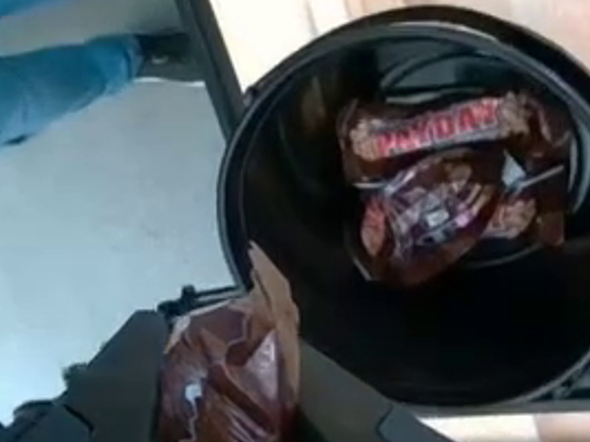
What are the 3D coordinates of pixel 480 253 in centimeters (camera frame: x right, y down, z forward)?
(8.0, 1.4, 34.0)

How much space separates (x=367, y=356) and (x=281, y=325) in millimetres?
237

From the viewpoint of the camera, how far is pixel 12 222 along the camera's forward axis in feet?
5.43

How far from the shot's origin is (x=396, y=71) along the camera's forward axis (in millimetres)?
316

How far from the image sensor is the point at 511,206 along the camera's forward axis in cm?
32.4

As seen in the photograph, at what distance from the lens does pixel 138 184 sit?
146.5 centimetres

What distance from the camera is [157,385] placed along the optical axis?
0.08 m

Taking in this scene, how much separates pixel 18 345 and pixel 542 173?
172.3 cm

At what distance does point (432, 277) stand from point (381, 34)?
13.1 cm

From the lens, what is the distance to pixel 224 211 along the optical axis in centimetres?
29.5

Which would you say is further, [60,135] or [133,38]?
[60,135]

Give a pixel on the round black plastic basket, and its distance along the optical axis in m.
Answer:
(420,330), 0.333 m

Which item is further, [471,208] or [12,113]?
[12,113]

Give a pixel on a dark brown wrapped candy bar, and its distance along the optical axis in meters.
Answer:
(222, 409), 0.081 meters

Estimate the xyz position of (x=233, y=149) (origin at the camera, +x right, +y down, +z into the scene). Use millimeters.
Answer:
(-25, -28, 286)

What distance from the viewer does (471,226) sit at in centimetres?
33.2

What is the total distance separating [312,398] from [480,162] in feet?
0.84

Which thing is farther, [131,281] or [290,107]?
[131,281]

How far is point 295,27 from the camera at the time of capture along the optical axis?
1.246ft
